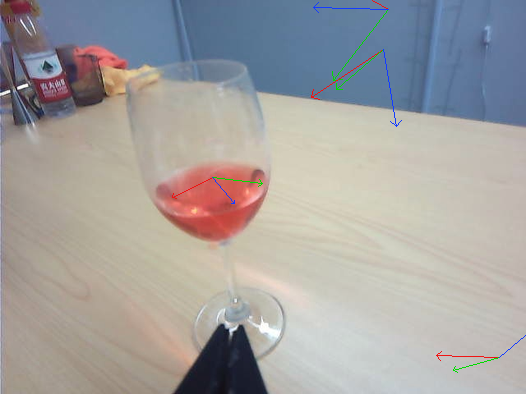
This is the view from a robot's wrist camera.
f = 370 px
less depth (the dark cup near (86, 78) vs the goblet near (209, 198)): the goblet
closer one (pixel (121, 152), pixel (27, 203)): pixel (27, 203)
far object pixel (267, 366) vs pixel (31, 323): pixel (31, 323)
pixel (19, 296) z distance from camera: 35.9 centimetres
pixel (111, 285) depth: 36.0 centimetres
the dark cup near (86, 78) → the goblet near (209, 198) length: 83.1 centimetres
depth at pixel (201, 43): 241.3 centimetres
